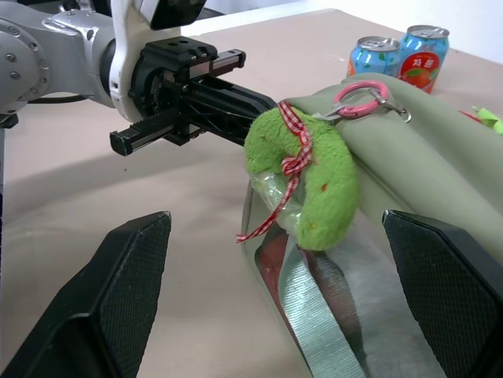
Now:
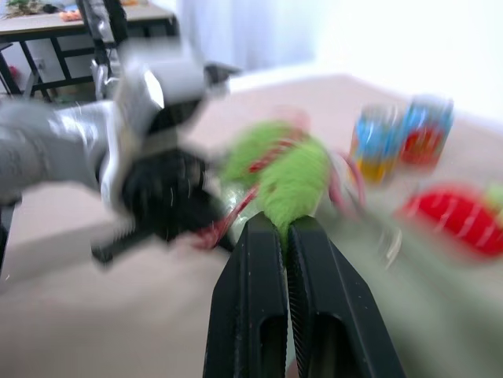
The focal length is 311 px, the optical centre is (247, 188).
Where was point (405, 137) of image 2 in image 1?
[401, 60]
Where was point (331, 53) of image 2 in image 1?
out of view
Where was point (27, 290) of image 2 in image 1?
[33, 218]
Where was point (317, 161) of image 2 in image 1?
moved
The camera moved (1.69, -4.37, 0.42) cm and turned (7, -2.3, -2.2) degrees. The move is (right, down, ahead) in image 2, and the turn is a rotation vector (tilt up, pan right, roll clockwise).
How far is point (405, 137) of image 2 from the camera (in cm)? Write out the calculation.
In image 1: (401, 60)
Lens distortion: small
Without the rotation = (401, 60) rotated by (-7, 2.3, 2.2) degrees = (414, 106)
Parallax in y = 106 - 137 = -31 px
Pixels from centre = 106 - 188 = -82 px
Depth = (focal length × move down - pixels from centre × move ahead) / parallax = (311 × (-4.37) - (-82) × 0.42) / (-31) = (-1359.07 - (-34.44)) / (-31) = -1324.63 / (-31) = 42.7 cm
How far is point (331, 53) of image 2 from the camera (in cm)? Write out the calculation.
In image 1: out of view, so can't triangulate
Depth by eye ≈ 81.7 cm
